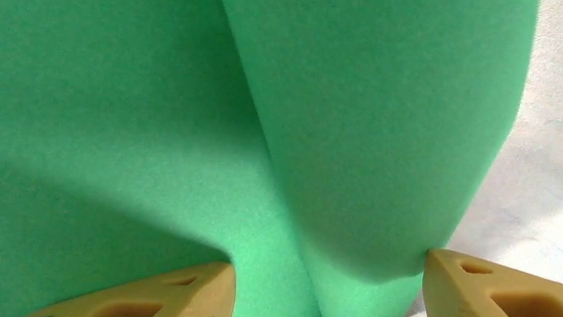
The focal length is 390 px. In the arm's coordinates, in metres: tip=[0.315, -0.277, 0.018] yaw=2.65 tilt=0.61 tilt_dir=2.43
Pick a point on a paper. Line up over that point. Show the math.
Paper: pixel (352, 88)
Where the gripper would land: (315, 260)
Gap right in the image ≈ 0.006 m
Gap up in the image ≈ 0.046 m
Image right, in the arm's axes = (cos(yaw), sin(yaw)) = (cos(2.65), sin(2.65)) = (-0.882, 0.472)
Image up, in the arm's axes = (-sin(yaw), cos(yaw)) = (-0.472, -0.882)
Move = gap right × image right + gap up × image up = 0.006 × (-0.882, 0.472) + 0.046 × (-0.472, -0.882) = (-0.027, -0.038) m
Goal = tip + move = (0.315, -0.277) + (-0.027, -0.038) = (0.288, -0.315) m
Length of the move = √((-0.027)² + (-0.038)²) = 0.047 m
Lined up before the move (within 0.02 m)? 0.047 ≥ 0.02, so no
